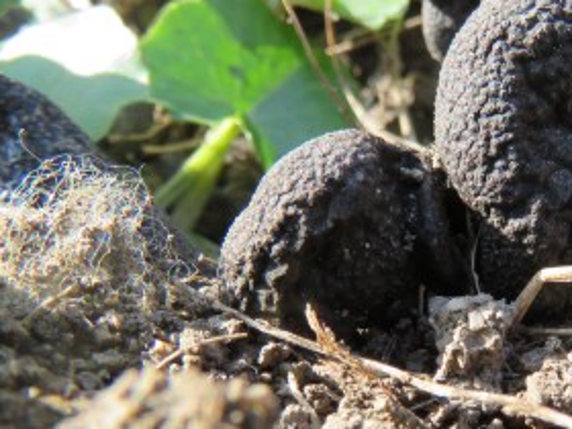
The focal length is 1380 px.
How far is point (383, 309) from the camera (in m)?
0.127
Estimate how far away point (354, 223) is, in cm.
12.2
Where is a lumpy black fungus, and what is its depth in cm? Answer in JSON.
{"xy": [556, 129], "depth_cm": 12.6}
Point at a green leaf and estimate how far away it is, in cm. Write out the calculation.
Location: (237, 70)
Edges: (156, 21), (340, 127)
Span in pixels = √((340 − 156)² + (127 − 21)²) = 212 px
Actual span ≈ 2.5 cm
Depth = focal length × actual span / span in pixels = 1380 × 2.5 / 212 = 16.3 cm
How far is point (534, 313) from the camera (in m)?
0.129
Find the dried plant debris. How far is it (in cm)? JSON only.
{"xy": [82, 235], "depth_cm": 12.3}
